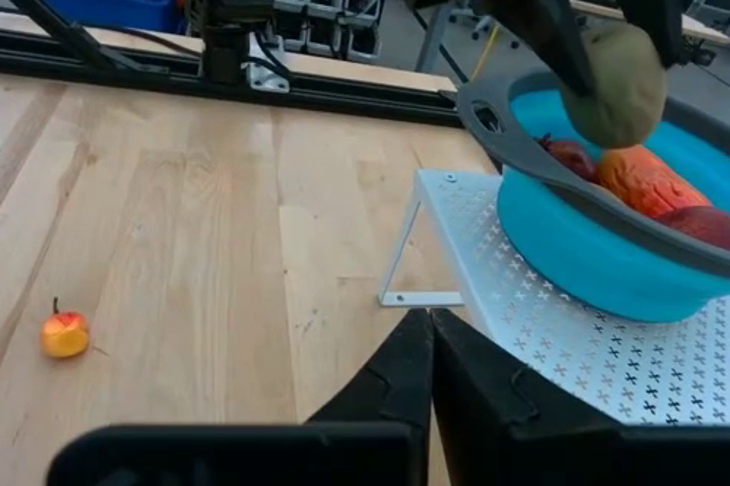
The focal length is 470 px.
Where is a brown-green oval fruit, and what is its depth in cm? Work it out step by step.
Location: (616, 114)
Edge pixels: (597, 29), (631, 145)
Size in pixels = √((631 - 597)² + (145 - 29)²) = 121 px
Physical size ≈ 6.4 cm
Depth = focal length × physical size / size in pixels = 470 × 6.4 / 121 = 24.9 cm
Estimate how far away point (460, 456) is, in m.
0.078
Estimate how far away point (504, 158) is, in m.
0.211
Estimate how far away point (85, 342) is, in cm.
31.9
